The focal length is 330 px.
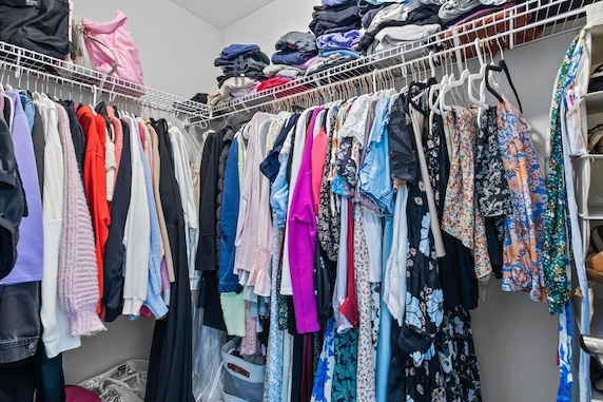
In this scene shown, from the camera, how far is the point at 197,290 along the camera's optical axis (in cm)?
168

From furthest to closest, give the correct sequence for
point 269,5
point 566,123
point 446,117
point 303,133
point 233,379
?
point 269,5
point 233,379
point 303,133
point 446,117
point 566,123

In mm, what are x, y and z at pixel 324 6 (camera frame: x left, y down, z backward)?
(-108, -930, -1556)

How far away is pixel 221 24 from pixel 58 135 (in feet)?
5.54

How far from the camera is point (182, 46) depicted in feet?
7.06

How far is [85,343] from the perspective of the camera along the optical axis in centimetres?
160

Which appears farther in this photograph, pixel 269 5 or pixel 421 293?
pixel 269 5

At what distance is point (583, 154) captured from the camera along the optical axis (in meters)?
0.80

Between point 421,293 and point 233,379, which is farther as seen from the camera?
point 233,379

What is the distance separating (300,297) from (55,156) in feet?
3.03

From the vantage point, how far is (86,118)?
1193 mm

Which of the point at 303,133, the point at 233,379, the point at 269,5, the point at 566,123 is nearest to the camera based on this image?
the point at 566,123

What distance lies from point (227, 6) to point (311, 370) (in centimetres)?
221

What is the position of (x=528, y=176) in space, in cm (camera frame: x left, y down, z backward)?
(-64, -7, -93)

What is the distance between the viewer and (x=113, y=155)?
1.20 metres

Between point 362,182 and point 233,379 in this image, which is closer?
point 362,182

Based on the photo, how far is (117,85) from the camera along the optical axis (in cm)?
154

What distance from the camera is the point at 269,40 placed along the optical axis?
2.13m

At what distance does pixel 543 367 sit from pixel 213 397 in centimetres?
143

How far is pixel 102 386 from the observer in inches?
61.2

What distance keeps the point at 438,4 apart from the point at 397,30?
170 millimetres

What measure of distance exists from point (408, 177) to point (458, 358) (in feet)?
2.17

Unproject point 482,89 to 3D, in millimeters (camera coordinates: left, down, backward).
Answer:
(-531, -329, -965)
